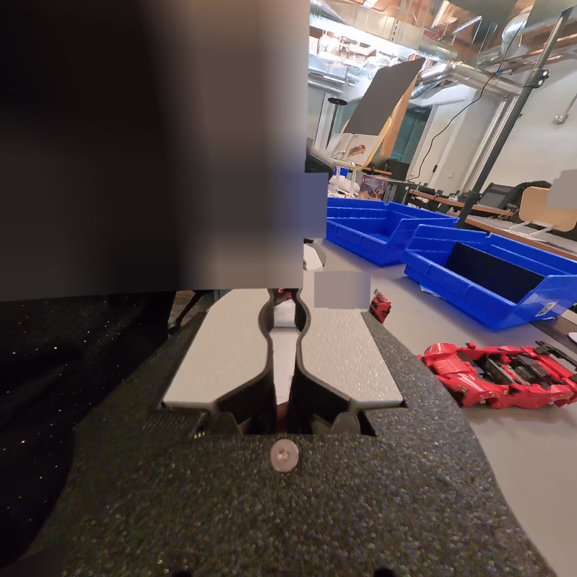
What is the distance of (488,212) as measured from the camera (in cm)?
225.1

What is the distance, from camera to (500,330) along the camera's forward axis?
0.39 meters

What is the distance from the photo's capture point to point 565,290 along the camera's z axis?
386 mm

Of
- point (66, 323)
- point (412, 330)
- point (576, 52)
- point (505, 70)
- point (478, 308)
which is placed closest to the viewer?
point (66, 323)

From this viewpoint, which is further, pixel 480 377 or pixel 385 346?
pixel 480 377

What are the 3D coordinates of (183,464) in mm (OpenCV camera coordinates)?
(-21, 35, 48)

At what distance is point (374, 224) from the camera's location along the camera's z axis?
751 mm

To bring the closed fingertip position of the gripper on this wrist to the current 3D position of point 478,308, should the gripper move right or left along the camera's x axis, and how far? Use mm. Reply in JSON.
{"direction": "right", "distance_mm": 302}

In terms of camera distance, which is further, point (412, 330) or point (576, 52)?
point (576, 52)

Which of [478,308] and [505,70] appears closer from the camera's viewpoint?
[478,308]

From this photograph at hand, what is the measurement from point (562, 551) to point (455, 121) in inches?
260.54

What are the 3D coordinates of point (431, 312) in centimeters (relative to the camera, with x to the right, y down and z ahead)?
(23.6, 4.0, 40.0)

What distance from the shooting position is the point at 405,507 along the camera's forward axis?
4.3 centimetres

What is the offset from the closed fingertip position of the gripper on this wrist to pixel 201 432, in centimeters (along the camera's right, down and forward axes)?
(-2.0, 4.4, -8.4)

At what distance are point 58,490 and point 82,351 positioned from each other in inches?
3.91

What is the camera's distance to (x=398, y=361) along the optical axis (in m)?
0.08

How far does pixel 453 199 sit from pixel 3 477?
2.88m

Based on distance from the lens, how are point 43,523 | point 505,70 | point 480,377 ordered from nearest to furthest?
point 43,523, point 480,377, point 505,70

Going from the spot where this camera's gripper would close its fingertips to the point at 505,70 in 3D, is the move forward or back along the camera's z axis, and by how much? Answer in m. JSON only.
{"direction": "forward", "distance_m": 3.944}

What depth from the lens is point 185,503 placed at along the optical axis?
0.04 m

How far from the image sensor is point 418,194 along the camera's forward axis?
2451 millimetres

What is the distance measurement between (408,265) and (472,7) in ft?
2.60

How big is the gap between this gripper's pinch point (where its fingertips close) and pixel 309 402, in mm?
84

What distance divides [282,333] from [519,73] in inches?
267.69

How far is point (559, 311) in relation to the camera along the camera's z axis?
463mm

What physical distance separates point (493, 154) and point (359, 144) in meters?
0.55

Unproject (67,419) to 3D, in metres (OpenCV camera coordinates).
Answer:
(-0.170, 0.101, 0.187)
